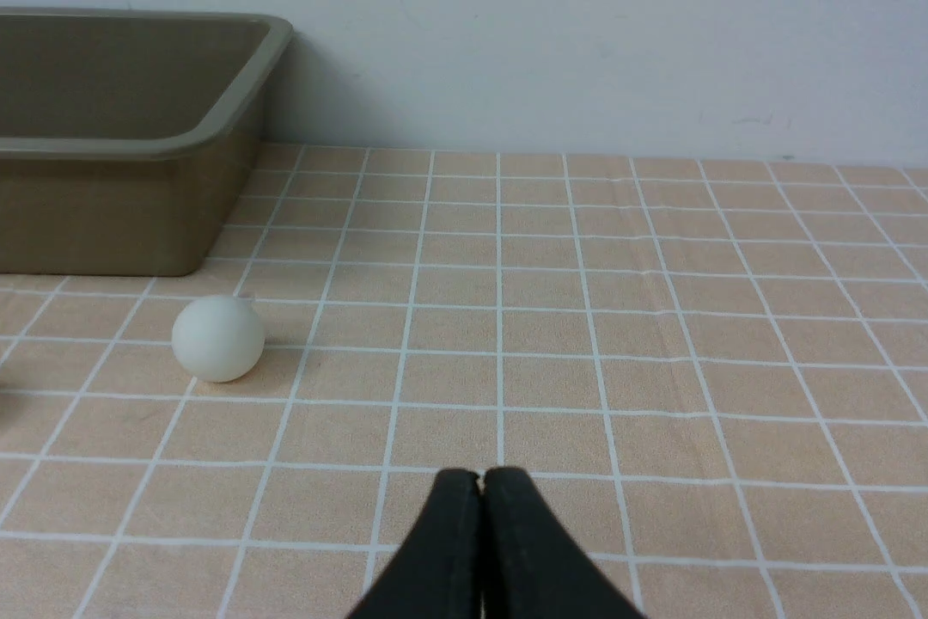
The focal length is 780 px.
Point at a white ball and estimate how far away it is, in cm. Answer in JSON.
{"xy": [219, 325], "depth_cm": 34.3}
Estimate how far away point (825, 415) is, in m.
0.355
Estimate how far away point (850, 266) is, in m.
0.460
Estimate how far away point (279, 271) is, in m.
0.442
